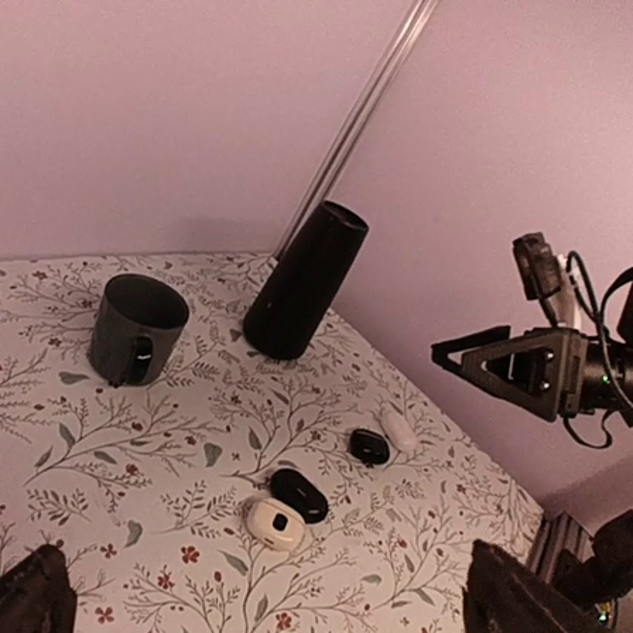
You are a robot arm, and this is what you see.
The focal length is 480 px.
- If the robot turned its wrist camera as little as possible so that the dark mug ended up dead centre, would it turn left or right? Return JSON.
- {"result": "left"}
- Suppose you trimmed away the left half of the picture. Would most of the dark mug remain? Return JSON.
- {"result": "no"}
